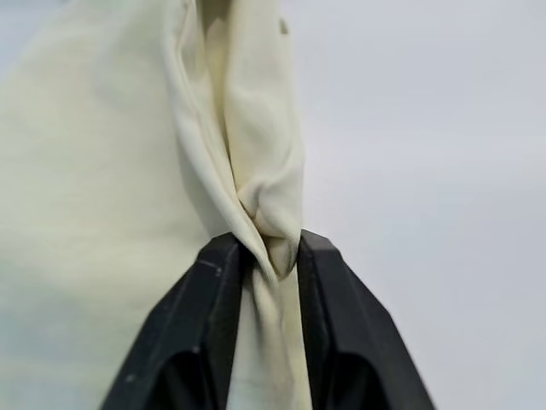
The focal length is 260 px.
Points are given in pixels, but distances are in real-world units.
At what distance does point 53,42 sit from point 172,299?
173mm

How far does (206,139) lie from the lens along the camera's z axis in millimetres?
97

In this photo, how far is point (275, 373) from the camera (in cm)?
7.9

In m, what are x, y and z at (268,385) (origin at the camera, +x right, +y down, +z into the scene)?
(-0.001, 0.050, 0.079)

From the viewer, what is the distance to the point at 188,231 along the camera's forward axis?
94 millimetres

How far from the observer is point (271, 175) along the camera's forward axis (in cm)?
9.0

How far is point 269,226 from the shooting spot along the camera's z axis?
8.6cm

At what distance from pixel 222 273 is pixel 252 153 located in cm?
4.7

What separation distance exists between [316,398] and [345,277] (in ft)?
0.096

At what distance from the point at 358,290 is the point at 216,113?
8.3cm

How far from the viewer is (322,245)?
0.075 meters

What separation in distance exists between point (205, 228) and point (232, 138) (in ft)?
0.113

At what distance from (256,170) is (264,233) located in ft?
0.075

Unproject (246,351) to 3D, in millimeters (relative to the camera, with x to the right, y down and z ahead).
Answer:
(-8, 41, 81)

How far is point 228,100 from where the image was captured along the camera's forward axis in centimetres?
9.7

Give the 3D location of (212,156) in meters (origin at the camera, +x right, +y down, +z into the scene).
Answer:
(-0.022, -0.023, 0.095)

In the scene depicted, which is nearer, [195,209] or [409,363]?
[409,363]

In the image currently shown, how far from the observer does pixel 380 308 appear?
0.202 ft

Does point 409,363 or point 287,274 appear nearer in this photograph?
point 409,363

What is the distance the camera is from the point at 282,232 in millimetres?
84
